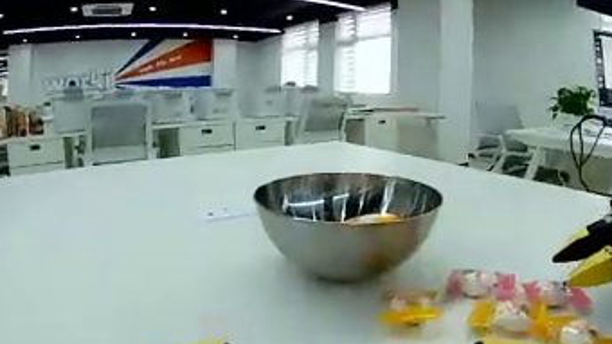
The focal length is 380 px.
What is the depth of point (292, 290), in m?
0.366
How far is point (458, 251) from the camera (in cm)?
47.1
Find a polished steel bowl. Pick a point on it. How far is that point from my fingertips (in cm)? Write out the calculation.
Where the fingertips would meet: at (346, 311), depth ≈ 12.4 cm
Polished steel bowl: at (339, 226), depth ≈ 30.9 cm
Forward = object depth - fingertip depth = 30.9 - 12.4 = 18.5 cm
Right of the fingertips ≈ -0.9 cm
Down from the fingertips ≈ -0.1 cm
Total distance = √(forward² + right² + down²) = √(18.5² + (-0.9)² + (-0.1)²) = 18.5 cm
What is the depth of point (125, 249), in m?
0.422
